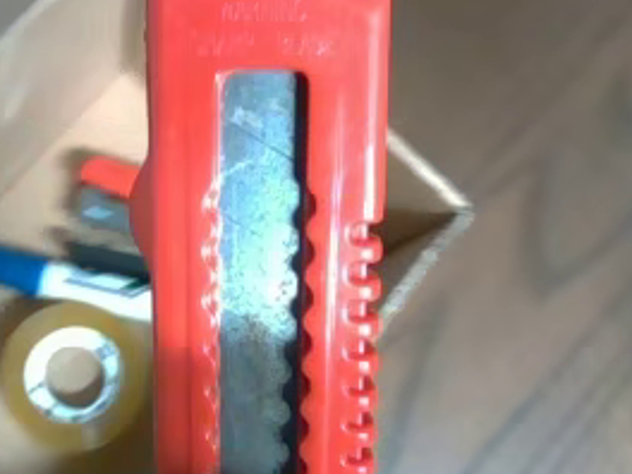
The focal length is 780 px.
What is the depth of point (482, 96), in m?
0.366
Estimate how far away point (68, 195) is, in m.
0.317
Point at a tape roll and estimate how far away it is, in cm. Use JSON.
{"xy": [73, 417], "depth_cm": 29.2}
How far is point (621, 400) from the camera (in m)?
0.362
